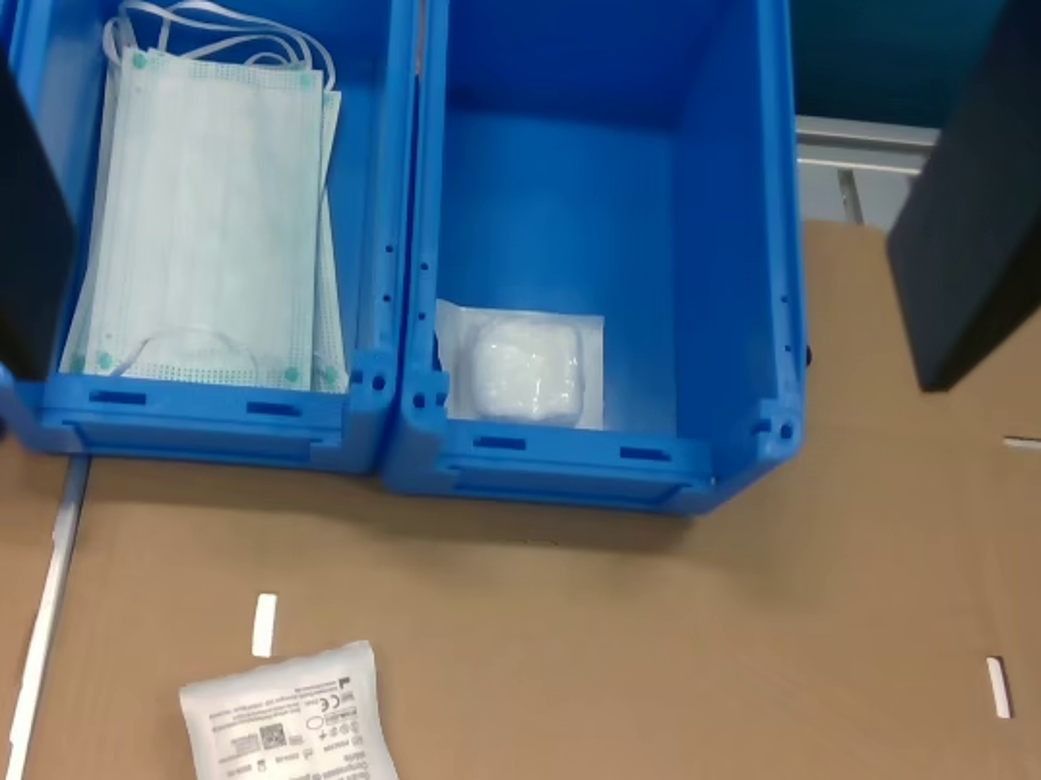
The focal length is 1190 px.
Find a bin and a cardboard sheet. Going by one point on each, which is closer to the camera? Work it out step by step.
Bin: at (609, 125), depth ~ 61.1 cm
Cardboard sheet: at (758, 672), depth ~ 50.8 cm
Comparison: 50.8 < 61.1
Closer to the camera: cardboard sheet
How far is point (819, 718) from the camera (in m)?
0.501
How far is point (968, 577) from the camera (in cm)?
54.4
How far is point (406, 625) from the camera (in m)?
0.497
